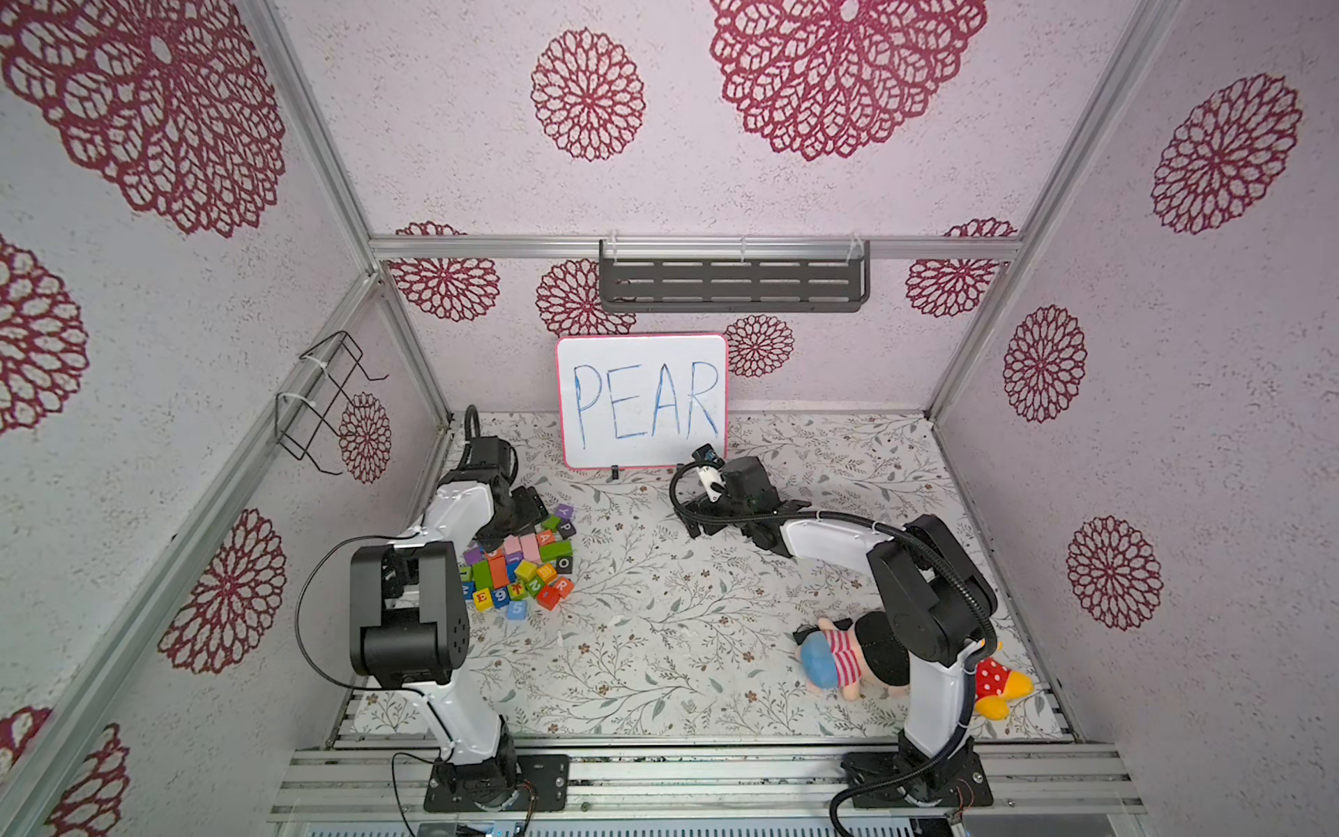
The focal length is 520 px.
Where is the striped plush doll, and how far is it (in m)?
(831, 658), 0.807 m
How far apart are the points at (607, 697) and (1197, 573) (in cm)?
83.1
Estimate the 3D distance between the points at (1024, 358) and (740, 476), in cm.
64.5
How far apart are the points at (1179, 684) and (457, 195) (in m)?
1.30
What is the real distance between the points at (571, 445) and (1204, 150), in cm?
104.2
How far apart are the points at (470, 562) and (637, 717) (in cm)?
41.7
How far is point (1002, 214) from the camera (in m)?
0.93
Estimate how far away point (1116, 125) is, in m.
0.78
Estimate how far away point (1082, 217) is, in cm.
84.6
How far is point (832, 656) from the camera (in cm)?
80.8
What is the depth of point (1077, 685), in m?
0.86
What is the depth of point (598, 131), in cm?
81.8
